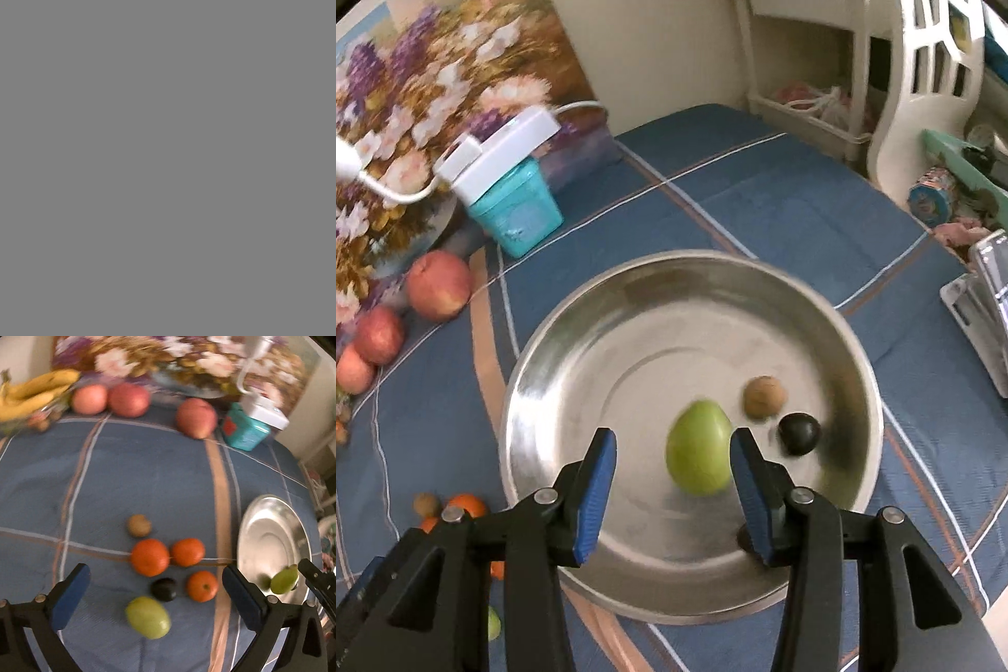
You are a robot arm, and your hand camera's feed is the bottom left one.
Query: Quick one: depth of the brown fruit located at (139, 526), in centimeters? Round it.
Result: I'd say 17 centimeters.
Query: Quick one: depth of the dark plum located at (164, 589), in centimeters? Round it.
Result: I'd say 16 centimeters.
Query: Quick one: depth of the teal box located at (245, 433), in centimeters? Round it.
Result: I'd say 25 centimeters.
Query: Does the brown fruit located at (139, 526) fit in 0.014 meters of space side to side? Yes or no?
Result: No
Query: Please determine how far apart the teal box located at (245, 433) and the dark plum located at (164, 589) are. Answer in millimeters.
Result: It comes to 312 millimeters.
